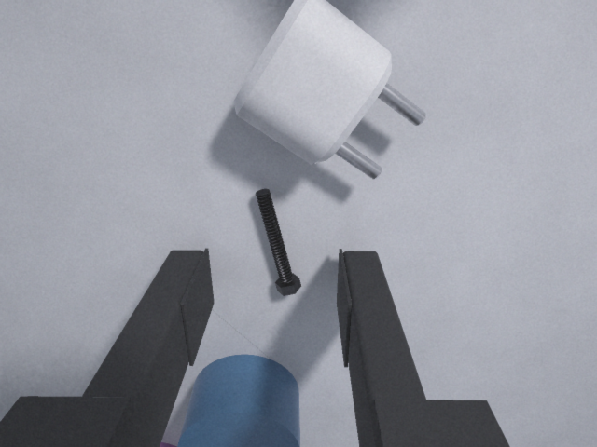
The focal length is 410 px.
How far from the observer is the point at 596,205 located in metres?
0.14

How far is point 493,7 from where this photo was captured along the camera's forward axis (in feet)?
0.37

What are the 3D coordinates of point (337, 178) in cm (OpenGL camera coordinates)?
(1.3, 1.5, -13.3)

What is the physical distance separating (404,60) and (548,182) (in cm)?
6.4

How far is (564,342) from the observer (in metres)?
0.17

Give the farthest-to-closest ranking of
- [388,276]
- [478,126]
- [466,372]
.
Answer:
[466,372] > [388,276] > [478,126]

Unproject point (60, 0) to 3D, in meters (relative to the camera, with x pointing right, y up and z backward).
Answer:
(-0.064, 0.060, -0.109)

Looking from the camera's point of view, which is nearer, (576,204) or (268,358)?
(576,204)

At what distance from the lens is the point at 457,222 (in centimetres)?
14.1

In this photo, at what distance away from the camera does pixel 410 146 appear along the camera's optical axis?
5.07 inches

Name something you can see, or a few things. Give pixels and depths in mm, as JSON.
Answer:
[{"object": "bolt", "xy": [277, 245], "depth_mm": 137}, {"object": "cylinder", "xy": [242, 405], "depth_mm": 144}, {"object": "plug", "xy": [320, 85], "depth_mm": 97}]

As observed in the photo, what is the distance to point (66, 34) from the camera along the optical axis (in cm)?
11.3

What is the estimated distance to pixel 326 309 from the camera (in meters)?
0.16

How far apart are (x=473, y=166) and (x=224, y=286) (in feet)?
0.31

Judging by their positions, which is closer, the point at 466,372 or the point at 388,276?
the point at 388,276

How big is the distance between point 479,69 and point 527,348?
0.12 m

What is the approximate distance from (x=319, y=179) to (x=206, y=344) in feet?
0.27

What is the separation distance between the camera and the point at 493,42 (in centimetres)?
11.6
